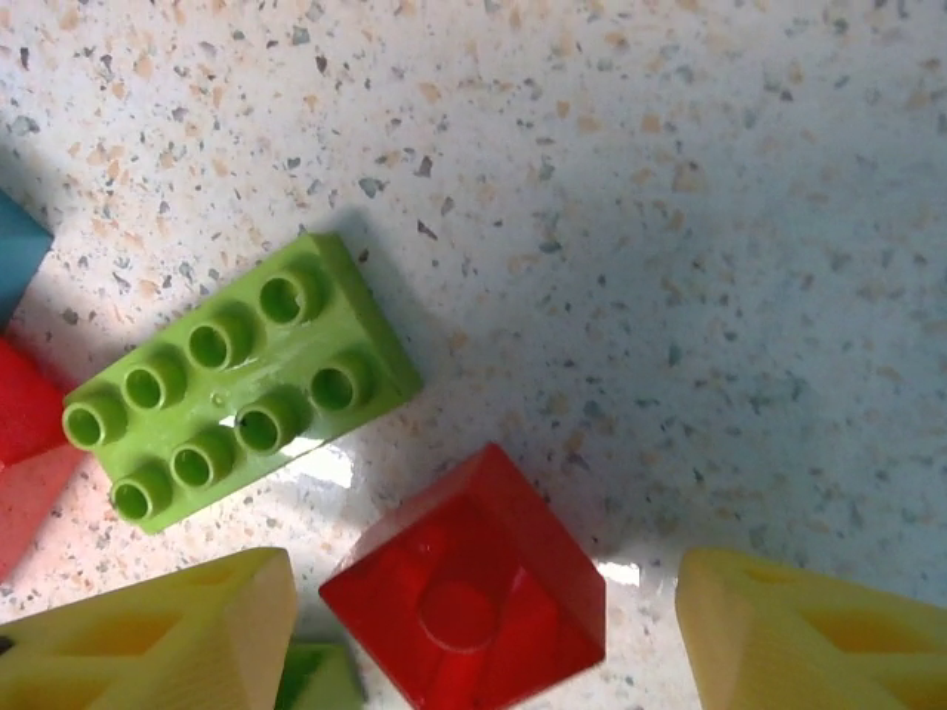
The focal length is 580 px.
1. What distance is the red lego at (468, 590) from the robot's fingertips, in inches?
0.3
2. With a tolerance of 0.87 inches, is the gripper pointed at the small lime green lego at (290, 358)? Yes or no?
no
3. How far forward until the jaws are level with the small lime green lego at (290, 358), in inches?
0.7
